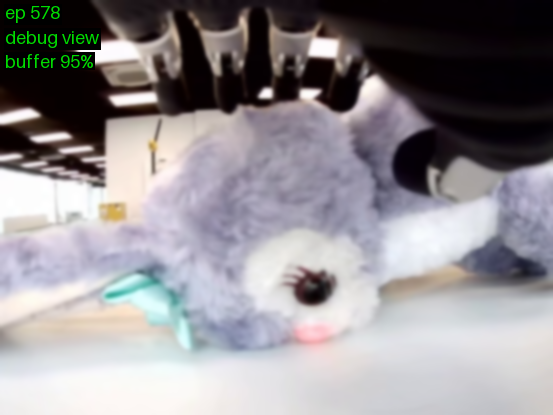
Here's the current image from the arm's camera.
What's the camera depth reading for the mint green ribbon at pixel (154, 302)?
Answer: 12.8 cm
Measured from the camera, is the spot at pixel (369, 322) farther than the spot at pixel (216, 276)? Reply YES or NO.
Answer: YES
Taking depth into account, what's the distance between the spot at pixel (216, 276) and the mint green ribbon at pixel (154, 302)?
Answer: 2.8 cm
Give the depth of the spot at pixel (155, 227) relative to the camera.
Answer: 12.8 cm
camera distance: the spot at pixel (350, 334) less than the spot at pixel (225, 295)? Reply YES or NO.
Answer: NO
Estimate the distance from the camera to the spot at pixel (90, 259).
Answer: 12.1 cm
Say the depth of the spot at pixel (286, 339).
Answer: 14.8 cm
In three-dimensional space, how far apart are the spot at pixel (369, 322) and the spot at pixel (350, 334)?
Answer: 1.6 cm
